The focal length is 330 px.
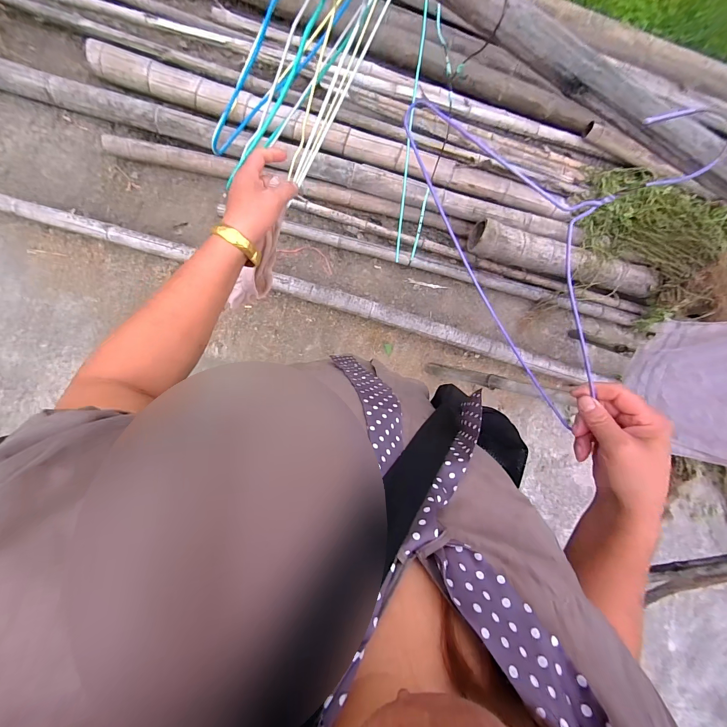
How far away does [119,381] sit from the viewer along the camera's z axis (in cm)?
32.4

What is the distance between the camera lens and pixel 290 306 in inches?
57.75

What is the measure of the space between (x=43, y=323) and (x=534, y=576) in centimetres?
176.4

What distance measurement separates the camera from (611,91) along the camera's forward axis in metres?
0.329

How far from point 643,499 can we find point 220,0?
2304 millimetres

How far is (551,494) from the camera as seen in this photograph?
5.190 feet

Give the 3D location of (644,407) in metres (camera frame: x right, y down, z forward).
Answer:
(0.272, 0.042, 0.324)

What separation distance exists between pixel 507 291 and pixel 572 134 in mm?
897

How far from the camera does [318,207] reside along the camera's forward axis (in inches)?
58.93

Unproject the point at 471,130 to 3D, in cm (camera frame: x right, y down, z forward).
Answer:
(50.7, -109.1, 156.6)

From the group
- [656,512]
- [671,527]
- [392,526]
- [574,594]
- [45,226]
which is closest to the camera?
[392,526]

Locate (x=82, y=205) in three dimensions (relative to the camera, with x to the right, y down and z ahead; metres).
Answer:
(-1.151, -0.644, 1.368)

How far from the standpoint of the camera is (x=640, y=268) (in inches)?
61.92

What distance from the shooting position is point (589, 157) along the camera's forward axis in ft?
5.864

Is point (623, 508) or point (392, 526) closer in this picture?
point (392, 526)

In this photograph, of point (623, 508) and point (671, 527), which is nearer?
point (623, 508)

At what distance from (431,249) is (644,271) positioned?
1004 millimetres

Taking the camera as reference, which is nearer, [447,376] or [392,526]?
[392,526]

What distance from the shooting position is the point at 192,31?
1.502 metres

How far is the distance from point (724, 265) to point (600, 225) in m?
0.522

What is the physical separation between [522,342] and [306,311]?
1076mm

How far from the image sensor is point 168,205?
56.83 inches

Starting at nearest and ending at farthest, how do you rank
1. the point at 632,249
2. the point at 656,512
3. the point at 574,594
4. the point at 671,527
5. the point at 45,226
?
1. the point at 574,594
2. the point at 656,512
3. the point at 45,226
4. the point at 632,249
5. the point at 671,527
